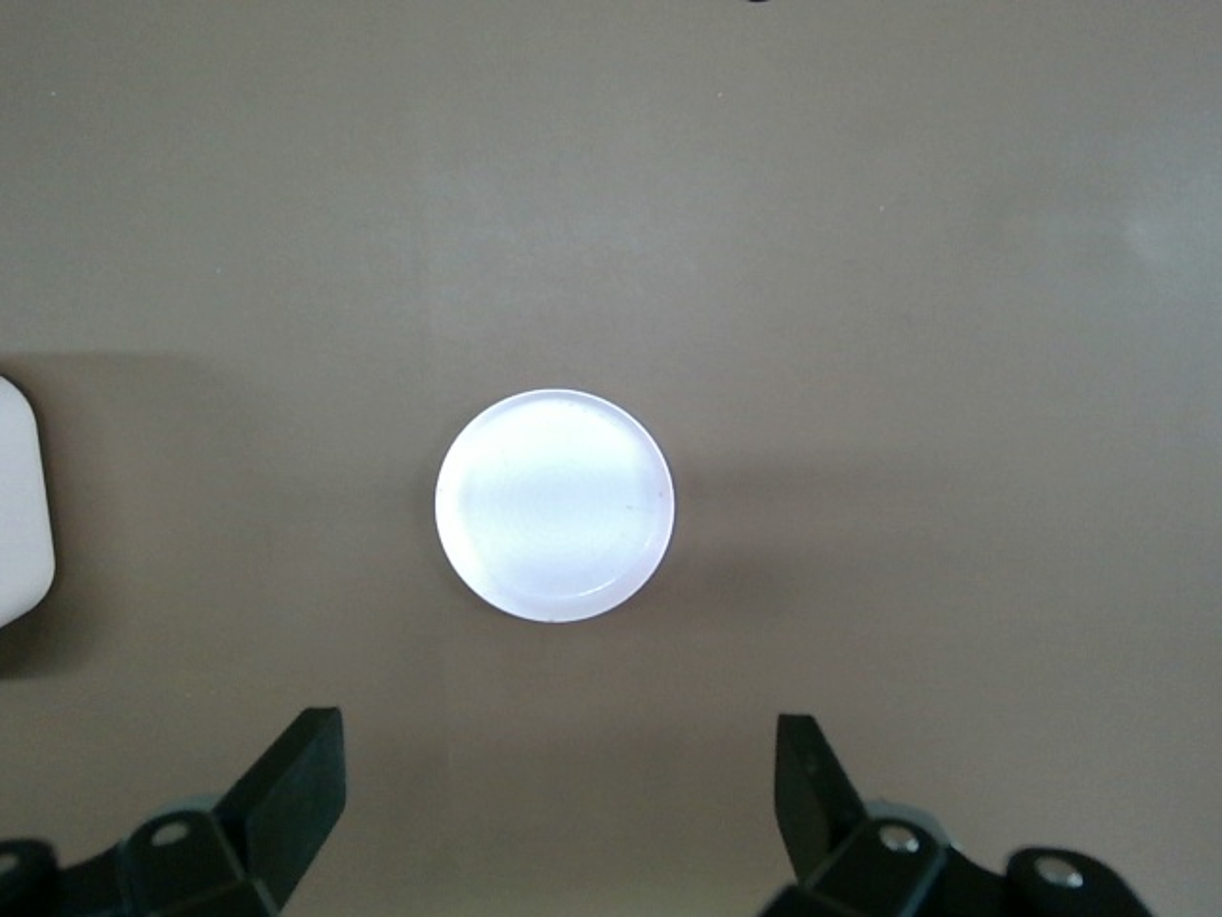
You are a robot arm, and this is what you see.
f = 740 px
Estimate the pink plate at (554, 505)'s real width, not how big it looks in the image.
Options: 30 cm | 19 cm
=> 19 cm
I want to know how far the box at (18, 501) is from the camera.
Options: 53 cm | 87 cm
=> 53 cm
